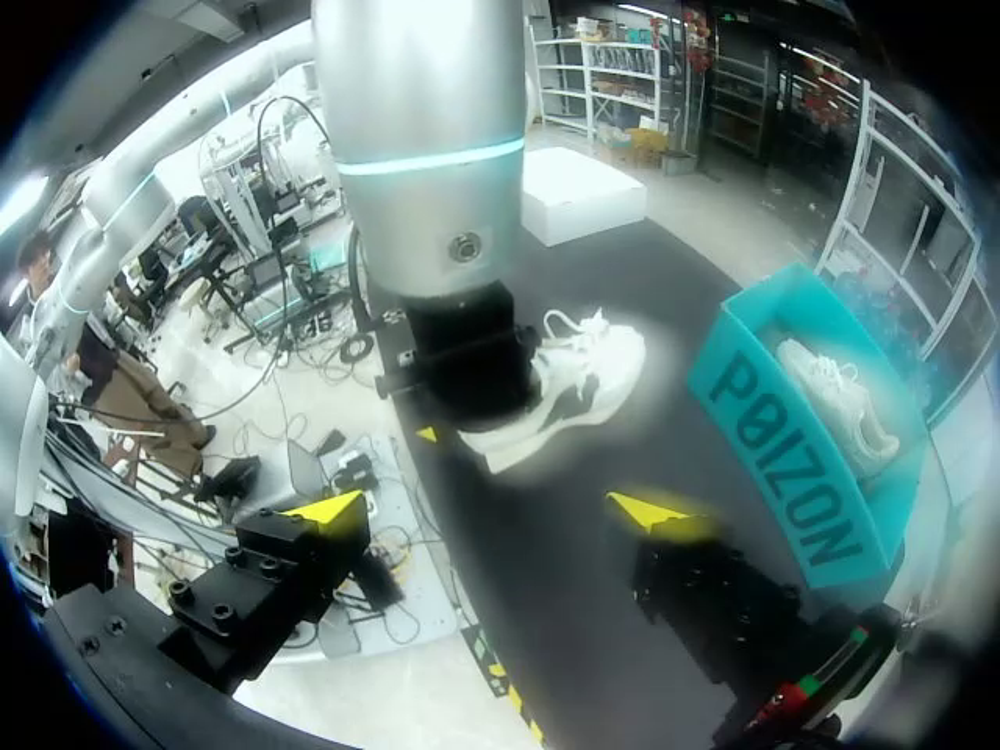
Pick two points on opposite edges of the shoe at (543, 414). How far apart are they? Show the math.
Real size ≈ 23.5 cm
Edges: (504, 469), (610, 324)
Size in the image = √((610 - 504)² + (469 - 324)²) = 180 px
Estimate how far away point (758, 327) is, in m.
0.439
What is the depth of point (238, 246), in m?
1.503
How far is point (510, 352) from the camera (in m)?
0.227
